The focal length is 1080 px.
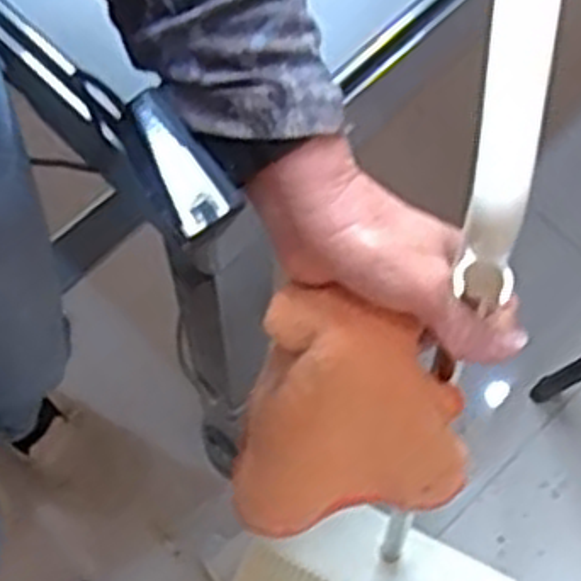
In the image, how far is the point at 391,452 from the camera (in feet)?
1.90

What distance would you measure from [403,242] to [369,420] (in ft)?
0.37

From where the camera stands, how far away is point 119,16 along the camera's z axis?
1.627ft

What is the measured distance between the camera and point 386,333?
53.2 cm

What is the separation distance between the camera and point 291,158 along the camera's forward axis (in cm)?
48.1

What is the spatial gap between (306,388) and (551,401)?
891mm

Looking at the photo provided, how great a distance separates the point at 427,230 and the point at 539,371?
3.298ft

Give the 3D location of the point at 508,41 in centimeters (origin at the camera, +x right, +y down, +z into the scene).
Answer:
(9.5, -10.8, 46.7)

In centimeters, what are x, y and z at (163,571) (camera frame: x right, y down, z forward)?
(-14.9, 33.0, 128.8)

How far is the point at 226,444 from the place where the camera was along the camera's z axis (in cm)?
134.5

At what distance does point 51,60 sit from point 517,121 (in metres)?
0.32

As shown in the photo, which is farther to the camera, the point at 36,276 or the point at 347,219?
the point at 36,276

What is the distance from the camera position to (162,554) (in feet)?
4.24

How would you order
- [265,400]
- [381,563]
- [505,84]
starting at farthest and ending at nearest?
[381,563], [265,400], [505,84]

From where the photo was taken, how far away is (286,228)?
0.50m

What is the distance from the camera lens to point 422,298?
493 millimetres

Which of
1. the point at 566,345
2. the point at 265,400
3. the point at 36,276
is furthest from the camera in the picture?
the point at 566,345

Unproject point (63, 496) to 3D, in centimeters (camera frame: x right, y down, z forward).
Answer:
(-27.0, 24.5, 130.2)

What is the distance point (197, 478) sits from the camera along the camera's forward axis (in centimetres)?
132.6

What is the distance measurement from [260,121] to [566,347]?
3.545 ft

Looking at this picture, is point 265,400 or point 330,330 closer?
point 330,330

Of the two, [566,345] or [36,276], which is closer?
[36,276]

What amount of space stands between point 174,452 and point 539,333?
52.4 centimetres
